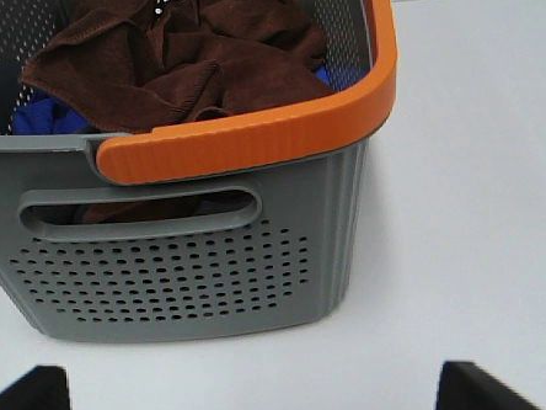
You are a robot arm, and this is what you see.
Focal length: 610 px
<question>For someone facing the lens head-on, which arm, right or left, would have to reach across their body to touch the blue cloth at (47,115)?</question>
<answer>left</answer>
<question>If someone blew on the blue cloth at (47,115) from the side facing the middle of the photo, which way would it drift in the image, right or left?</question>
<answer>left</answer>
